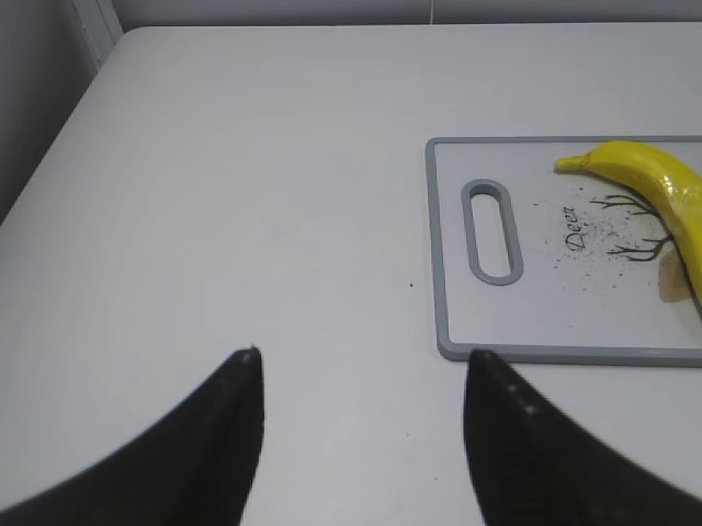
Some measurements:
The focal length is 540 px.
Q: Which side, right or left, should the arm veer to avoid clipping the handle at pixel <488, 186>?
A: left
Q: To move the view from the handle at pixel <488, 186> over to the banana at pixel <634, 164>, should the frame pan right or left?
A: right
